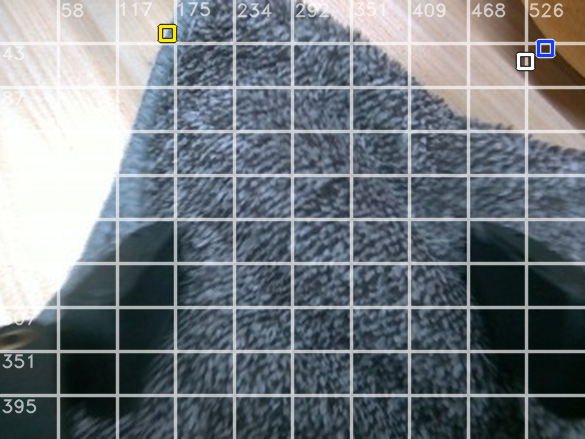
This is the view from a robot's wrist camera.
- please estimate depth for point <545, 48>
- 13.3 centimetres
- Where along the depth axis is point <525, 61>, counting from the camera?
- 13.1 centimetres
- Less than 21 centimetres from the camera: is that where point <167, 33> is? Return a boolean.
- True
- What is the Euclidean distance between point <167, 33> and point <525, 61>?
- 11.5 centimetres
